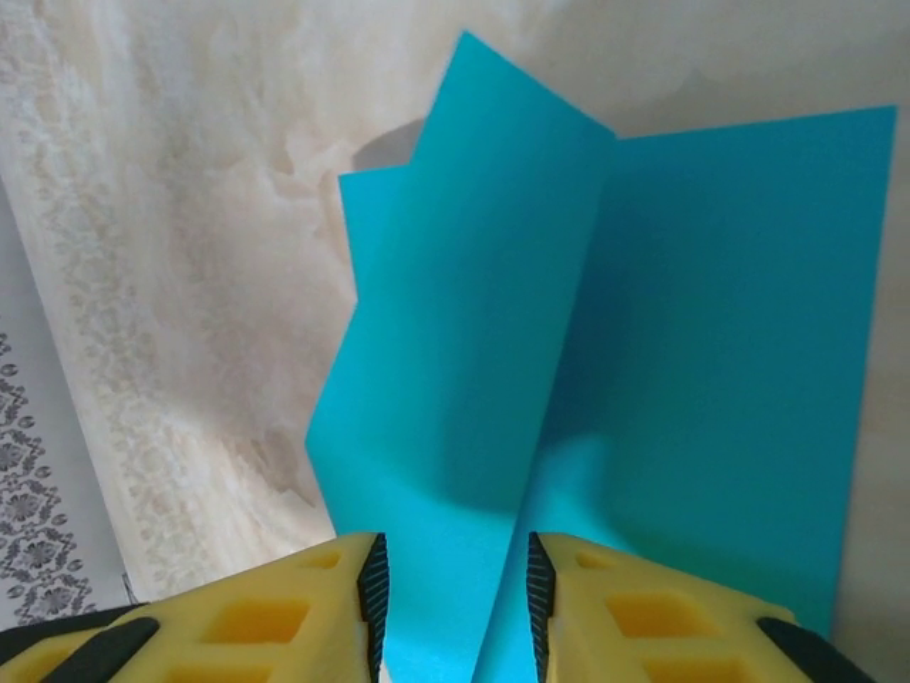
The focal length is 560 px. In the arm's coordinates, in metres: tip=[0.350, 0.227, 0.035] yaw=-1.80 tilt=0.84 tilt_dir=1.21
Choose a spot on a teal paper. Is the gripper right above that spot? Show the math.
Teal paper: pixel (700, 437)
Going straight down, the gripper lands at: (517, 521)
Offset right in the picture ≈ 0.026 m
Offset up in the picture ≈ 0.025 m
Picture right, in the arm's axes = (cos(yaw), sin(yaw)) = (cos(-1.80), sin(-1.80)) = (-0.227, -0.974)
Picture up, in the arm's axes = (-sin(yaw), cos(yaw)) = (0.974, -0.227)
Move = offset right × picture right + offset up × picture up = 0.026 × (-0.227, -0.974) + 0.025 × (0.974, -0.227) = (0.018, -0.031) m
New position = tip + move = (0.350, 0.227) + (0.018, -0.031) = (0.368, 0.196) m
Length of the move = √(0.018² + (-0.031)²) = 0.036 m
Lined up (within 0.02 m)? 0.036 ≥ 0.02, so no
